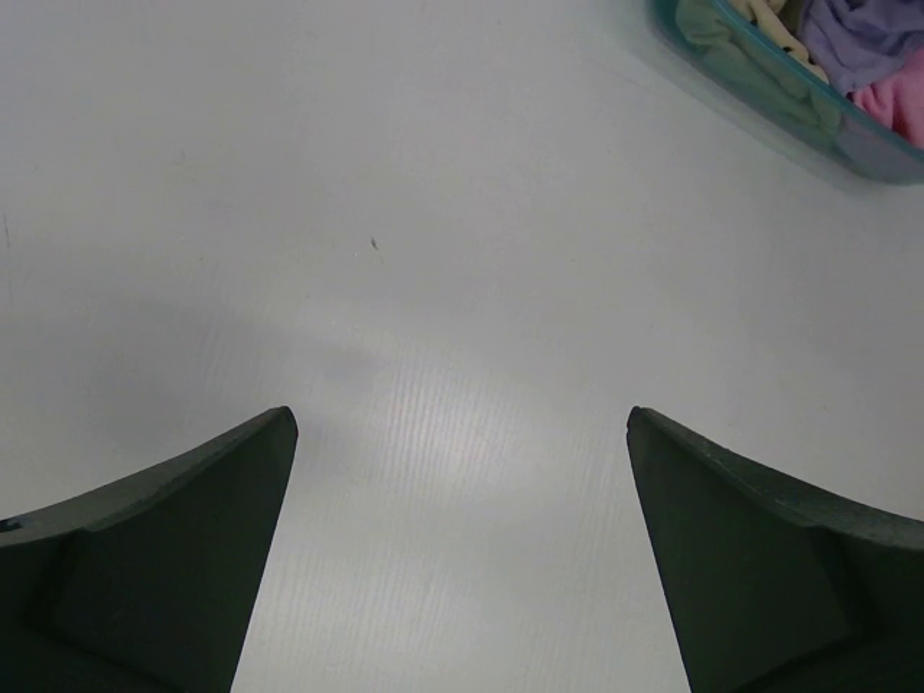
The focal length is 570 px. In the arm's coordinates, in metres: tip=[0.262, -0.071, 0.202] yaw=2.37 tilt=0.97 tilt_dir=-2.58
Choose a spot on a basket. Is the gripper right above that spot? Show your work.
Basket: at (809, 100)
Spot straight below the gripper: (347, 406)
Offset right in the picture ≈ 0.316 m
Offset up in the picture ≈ 0.215 m
Picture right, in the arm's axes = (cos(yaw), sin(yaw)) = (cos(2.37), sin(2.37)) = (-0.717, 0.697)
Picture up, in the arm's axes = (-sin(yaw), cos(yaw)) = (-0.697, -0.717)
Move = offset right × picture right + offset up × picture up = 0.316 × (-0.717, 0.697) + 0.215 × (-0.697, -0.717) = (-0.376, 0.066) m
New position = tip + move = (0.262, -0.071) + (-0.376, 0.066) = (-0.114, -0.005) m
Distance to move = √((-0.376)² + 0.066²) = 0.382 m
Lined up (within 0.02 m)? 0.382 ≥ 0.02, so no
